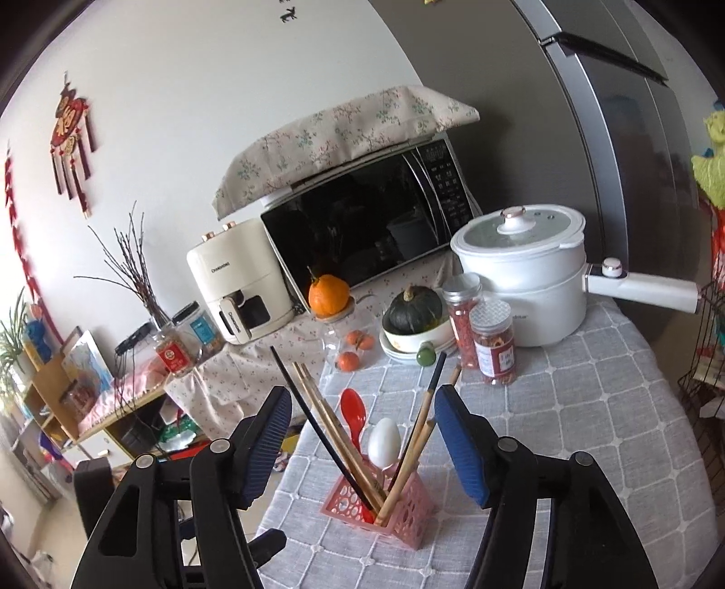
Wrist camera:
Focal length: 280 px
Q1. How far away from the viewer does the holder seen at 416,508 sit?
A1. Around 22.6 centimetres.

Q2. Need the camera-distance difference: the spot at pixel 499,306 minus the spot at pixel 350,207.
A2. Approximately -21.4 centimetres.

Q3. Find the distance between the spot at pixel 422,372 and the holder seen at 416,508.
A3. Around 26.6 centimetres, point to point.

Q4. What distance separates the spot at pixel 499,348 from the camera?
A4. It's roughly 33.0 centimetres from the lens.

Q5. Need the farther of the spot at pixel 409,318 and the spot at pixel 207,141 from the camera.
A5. That's the spot at pixel 207,141.

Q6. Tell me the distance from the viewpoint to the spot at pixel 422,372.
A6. It's 47.0 centimetres away.

